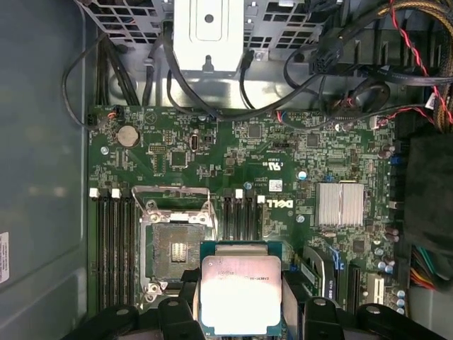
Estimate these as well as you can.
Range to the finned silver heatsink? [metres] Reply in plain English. 0.276 metres or so.
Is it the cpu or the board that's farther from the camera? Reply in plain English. The farther one is the board.
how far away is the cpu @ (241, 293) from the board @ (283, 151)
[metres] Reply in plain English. ~0.167 metres
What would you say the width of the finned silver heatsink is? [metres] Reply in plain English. About 0.045 metres across.
